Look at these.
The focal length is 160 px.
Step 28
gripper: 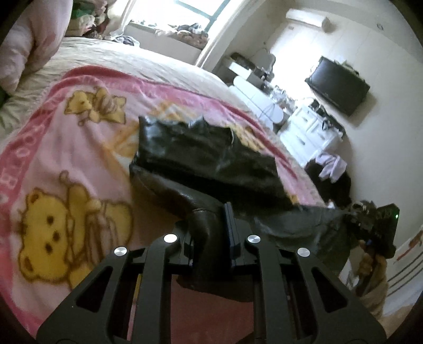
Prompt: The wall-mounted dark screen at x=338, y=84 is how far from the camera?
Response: Around 126.5 cm.

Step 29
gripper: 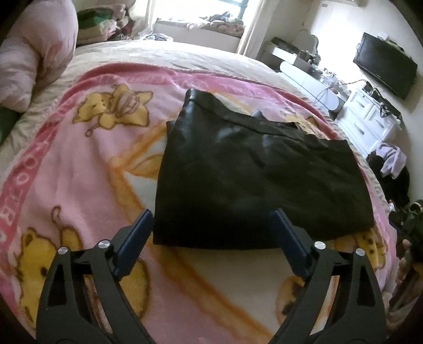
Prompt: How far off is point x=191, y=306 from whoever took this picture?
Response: It's 11.6 cm away.

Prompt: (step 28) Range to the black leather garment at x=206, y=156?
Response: 37.1 cm, roughly.

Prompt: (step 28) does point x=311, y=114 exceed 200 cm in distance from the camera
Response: No.

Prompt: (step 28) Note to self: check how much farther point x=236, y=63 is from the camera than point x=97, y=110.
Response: Around 195.3 cm, I think.

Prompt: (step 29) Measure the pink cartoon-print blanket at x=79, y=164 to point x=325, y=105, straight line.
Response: 183.4 cm or so.

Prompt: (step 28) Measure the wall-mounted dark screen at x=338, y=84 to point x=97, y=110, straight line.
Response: 216.2 cm

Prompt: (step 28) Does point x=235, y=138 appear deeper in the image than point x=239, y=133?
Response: No.

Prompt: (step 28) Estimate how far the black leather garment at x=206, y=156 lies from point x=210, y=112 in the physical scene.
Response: 37.0 cm

